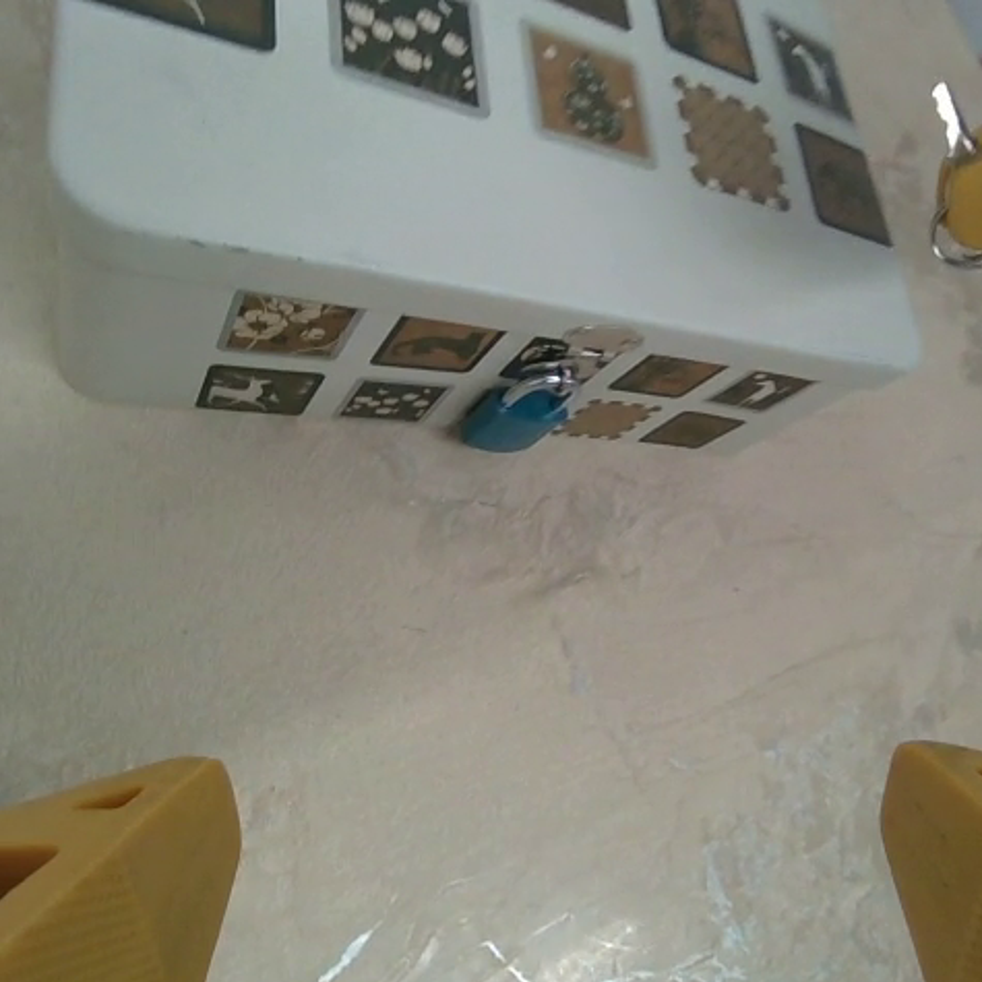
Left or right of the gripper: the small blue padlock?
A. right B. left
B
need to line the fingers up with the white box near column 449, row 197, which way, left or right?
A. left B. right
A
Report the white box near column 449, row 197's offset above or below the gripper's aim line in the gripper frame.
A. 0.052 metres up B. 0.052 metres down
A
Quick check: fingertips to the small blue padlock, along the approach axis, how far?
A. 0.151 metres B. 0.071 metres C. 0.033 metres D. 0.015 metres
A
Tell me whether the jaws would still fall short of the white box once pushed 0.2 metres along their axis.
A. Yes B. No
B
